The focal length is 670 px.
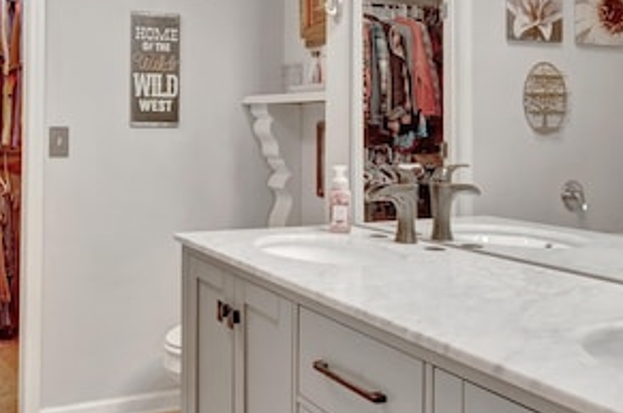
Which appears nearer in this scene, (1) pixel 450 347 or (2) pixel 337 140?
(1) pixel 450 347

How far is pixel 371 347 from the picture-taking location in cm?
121

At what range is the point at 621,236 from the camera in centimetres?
158

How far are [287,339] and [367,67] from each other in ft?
3.58

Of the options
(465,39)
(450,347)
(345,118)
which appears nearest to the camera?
(450,347)

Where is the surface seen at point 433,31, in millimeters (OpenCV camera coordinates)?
(331, -498, 1949)

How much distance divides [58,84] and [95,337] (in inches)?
41.7

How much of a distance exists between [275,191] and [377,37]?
3.64ft

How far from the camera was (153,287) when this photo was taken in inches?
113

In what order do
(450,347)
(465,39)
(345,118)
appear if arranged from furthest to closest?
(345,118) > (465,39) > (450,347)

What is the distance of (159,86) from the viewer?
2.79 meters

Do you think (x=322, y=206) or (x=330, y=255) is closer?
(x=330, y=255)

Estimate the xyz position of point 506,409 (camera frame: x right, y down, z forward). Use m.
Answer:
(0.24, 0.26, 0.97)

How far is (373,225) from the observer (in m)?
2.29

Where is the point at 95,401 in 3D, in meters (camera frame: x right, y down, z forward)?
(-0.91, 0.81, 2.77)

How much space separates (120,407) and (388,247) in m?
1.54

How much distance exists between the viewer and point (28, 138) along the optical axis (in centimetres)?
252

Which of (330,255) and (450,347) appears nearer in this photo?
(450,347)

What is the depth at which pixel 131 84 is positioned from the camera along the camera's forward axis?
2.72 metres

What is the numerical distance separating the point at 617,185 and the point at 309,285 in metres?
0.71

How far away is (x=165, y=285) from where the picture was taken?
292 cm

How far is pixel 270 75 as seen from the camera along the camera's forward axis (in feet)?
10.2

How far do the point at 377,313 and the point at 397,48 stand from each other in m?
1.15
